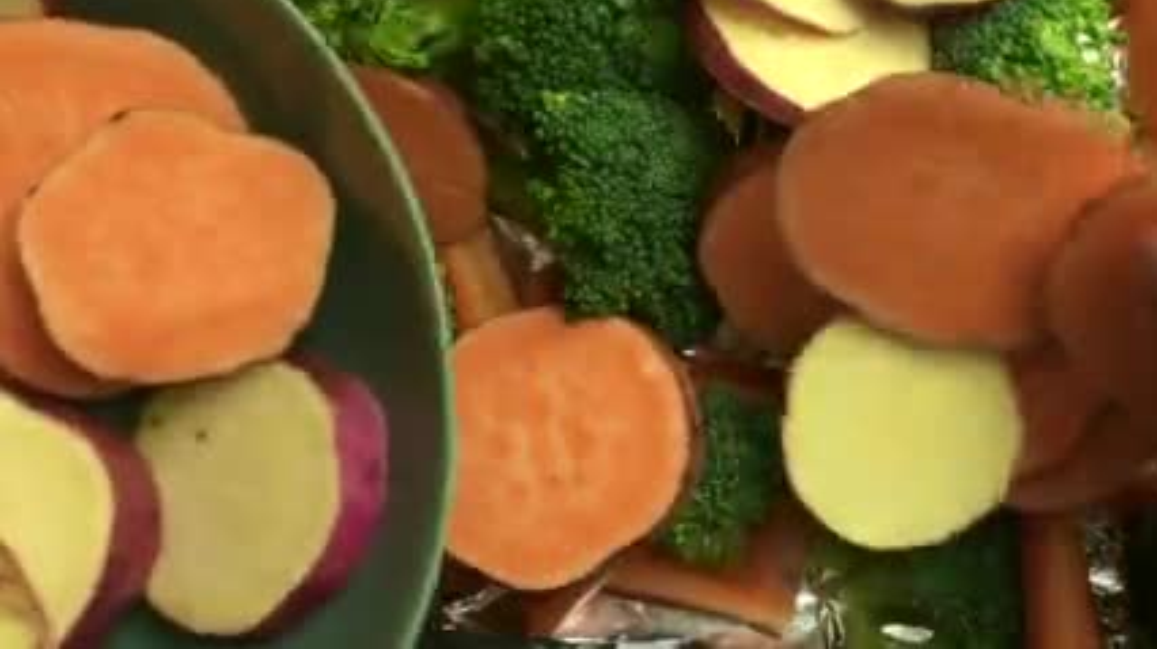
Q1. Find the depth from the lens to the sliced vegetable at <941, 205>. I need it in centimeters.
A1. 68.0

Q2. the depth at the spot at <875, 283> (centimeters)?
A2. 68.1

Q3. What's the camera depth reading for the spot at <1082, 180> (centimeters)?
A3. 67.2

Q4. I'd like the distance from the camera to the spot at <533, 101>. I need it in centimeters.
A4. 69.6

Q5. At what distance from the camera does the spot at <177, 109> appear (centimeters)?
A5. 61.7

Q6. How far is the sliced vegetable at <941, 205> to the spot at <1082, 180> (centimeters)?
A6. 2.9

